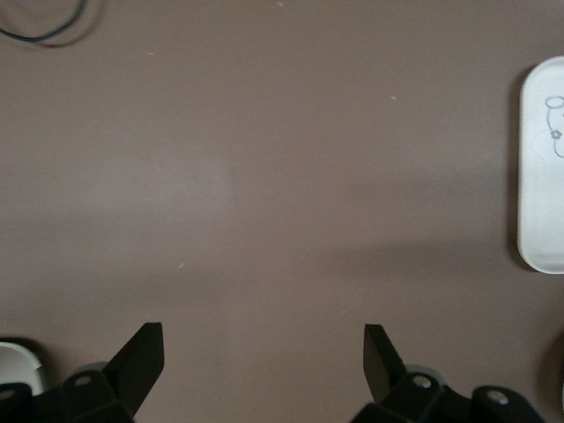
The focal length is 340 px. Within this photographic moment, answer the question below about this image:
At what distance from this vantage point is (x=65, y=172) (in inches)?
15.98

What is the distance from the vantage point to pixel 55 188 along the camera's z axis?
0.41m

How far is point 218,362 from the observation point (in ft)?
1.35

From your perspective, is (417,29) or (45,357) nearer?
(417,29)

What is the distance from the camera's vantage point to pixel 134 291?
41.2 centimetres

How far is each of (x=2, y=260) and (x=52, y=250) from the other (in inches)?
2.72

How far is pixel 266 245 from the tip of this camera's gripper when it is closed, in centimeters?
23.0

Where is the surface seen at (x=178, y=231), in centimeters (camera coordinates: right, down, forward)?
(-12.5, 1.9, 40.0)

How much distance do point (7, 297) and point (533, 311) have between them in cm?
62.6

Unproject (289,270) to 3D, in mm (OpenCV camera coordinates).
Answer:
(5, 64, 393)

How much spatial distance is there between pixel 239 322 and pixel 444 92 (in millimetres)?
343

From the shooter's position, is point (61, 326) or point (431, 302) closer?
point (431, 302)

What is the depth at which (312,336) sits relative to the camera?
397 mm

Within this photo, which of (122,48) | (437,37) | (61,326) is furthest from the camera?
(61,326)

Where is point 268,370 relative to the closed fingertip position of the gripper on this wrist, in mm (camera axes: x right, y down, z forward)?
(-9, 123, 241)

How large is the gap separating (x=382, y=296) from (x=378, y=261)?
0.135ft

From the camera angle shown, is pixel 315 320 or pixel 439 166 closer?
pixel 439 166

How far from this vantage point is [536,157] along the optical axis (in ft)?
1.17

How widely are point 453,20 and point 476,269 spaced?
0.875ft

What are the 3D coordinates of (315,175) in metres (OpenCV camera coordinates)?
(0.034, -0.044, 0.381)

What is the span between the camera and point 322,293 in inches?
15.43

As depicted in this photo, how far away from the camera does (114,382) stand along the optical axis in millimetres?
112

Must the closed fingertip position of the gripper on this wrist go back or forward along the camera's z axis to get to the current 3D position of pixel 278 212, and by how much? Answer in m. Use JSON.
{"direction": "forward", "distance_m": 0.224}

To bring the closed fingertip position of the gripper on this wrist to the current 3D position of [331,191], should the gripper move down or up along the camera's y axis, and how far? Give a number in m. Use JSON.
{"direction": "up", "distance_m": 0.089}

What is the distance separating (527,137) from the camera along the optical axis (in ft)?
1.16

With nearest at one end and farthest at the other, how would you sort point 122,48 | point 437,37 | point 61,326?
point 437,37 < point 122,48 < point 61,326

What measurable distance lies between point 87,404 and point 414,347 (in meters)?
0.37
